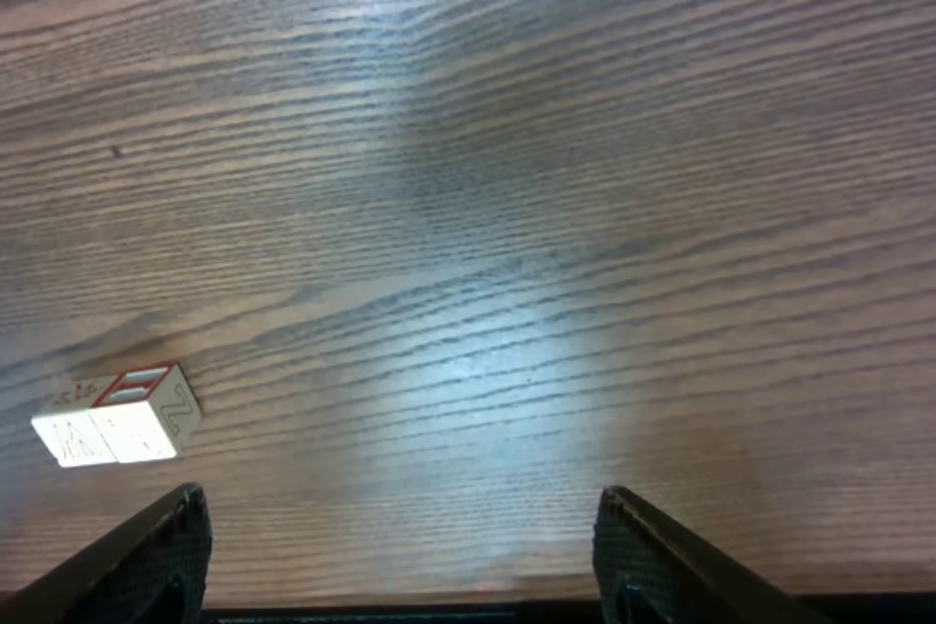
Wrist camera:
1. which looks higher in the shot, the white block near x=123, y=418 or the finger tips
the white block near x=123, y=418
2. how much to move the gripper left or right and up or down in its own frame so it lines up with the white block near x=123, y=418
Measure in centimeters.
11.7 cm left / 6.9 cm down
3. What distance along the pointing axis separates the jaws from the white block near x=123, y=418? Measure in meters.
0.124 m
